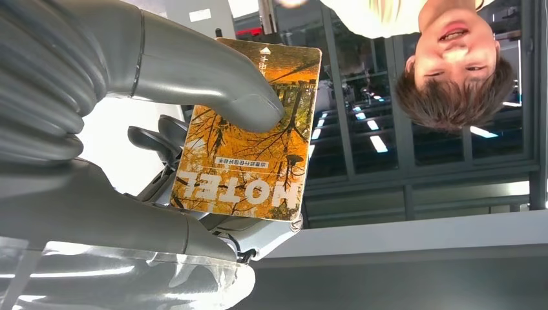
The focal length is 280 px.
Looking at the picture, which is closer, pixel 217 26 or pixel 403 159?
pixel 217 26

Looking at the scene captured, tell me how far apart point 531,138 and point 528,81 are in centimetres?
50.4

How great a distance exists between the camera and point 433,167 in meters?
2.752

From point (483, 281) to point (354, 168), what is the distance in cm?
145.1

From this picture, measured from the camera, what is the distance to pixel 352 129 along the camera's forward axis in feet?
9.774

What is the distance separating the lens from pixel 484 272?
2.351 m

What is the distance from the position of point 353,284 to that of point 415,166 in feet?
4.293

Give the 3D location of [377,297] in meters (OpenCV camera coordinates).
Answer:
(0.902, 1.201, 2.387)

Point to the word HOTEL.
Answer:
(232, 190)

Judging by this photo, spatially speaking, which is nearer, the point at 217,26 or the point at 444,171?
the point at 217,26

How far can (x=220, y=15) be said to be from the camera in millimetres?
846

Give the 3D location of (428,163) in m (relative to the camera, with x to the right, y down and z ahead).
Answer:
(1.562, 0.052, 2.793)

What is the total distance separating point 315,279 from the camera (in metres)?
2.684

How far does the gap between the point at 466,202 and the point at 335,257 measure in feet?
4.607

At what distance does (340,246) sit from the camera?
2.874 m

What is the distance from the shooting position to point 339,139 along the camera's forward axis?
9.926ft

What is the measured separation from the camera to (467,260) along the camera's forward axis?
8.121 feet
